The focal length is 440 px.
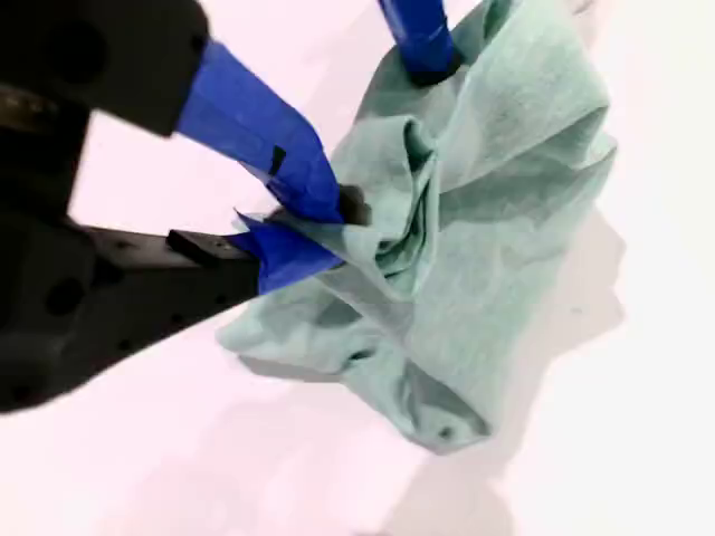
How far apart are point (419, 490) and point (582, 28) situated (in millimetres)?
169

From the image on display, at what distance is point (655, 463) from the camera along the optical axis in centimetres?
11.9

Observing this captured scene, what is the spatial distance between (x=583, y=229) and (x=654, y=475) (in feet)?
0.237

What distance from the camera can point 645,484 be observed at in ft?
0.392

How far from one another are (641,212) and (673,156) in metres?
0.018

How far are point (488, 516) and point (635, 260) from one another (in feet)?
0.303

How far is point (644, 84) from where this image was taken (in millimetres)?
133

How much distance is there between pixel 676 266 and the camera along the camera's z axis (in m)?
0.122

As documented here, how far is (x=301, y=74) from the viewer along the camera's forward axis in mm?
225

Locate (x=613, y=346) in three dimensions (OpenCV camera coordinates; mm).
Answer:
(74, 21, 128)

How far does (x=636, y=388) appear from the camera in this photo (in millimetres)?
124

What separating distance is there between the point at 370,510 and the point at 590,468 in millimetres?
81

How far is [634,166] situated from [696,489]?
0.091 meters

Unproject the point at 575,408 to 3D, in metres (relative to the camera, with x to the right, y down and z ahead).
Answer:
(0.065, 0.040, 0.132)

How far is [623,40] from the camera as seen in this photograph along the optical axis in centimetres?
13.8

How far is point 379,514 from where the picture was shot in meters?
0.164

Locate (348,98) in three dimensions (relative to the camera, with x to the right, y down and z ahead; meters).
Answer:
(-0.006, -0.082, 0.204)

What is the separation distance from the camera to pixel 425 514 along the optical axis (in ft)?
0.505
